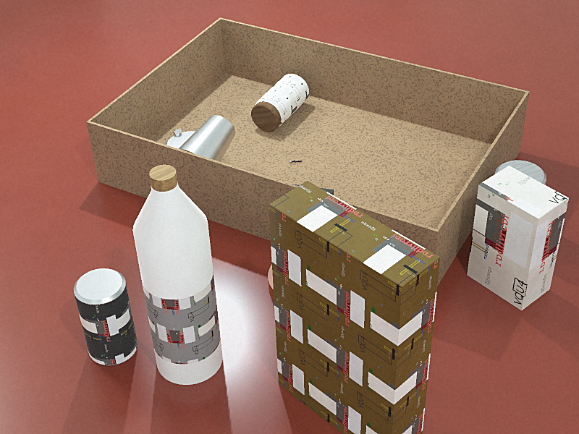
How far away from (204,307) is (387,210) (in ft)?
1.440

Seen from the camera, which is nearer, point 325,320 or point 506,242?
point 325,320

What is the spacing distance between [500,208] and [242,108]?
634 mm

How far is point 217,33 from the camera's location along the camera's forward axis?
5.664ft

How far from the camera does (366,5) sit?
201.1cm

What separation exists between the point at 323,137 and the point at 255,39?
24.8 cm

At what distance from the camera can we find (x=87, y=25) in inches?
77.74

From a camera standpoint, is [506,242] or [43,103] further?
[43,103]

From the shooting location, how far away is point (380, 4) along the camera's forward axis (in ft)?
6.602

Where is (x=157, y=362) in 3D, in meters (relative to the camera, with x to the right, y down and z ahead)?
(-0.173, 0.190, 1.192)

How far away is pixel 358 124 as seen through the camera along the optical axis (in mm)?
1640

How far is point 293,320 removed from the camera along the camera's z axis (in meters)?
1.073

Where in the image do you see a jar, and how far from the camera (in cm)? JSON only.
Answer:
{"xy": [280, 103], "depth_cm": 160.6}

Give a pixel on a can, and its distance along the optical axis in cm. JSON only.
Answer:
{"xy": [106, 316], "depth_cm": 115.3}

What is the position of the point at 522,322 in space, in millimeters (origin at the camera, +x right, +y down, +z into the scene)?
(321, 146, 1254)

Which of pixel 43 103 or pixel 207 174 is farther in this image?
pixel 43 103

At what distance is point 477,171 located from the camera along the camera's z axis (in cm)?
132.7

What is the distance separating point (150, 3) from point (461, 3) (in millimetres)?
693

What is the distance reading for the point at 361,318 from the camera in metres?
0.965
